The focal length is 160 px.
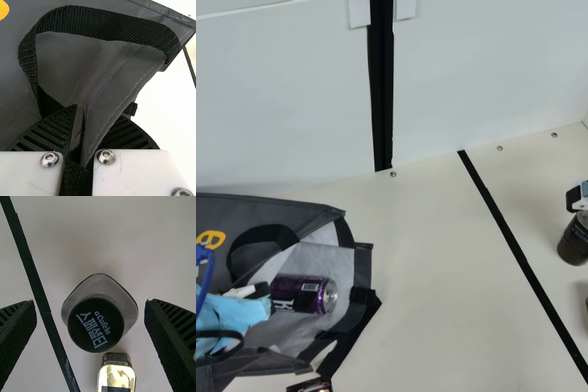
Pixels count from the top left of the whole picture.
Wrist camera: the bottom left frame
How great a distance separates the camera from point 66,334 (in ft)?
0.92

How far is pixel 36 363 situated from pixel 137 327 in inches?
7.51

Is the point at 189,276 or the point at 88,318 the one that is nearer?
the point at 88,318

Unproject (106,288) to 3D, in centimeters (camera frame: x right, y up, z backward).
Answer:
(0.7, 0.5, -13.0)

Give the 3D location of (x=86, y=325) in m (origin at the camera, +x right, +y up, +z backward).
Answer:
(-0.008, -0.022, -0.109)

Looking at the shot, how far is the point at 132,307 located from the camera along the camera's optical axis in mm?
145

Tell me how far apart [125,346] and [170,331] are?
0.689 feet

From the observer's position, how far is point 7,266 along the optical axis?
0.28 metres

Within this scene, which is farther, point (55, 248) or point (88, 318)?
point (55, 248)

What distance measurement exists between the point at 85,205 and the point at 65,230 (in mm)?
53

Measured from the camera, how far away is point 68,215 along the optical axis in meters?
0.27

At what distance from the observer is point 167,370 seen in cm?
7.8

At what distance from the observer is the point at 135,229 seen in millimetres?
262

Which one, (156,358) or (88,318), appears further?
(156,358)

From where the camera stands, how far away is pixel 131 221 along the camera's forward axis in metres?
0.26

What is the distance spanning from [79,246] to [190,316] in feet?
0.72

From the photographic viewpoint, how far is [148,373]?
0.28 m
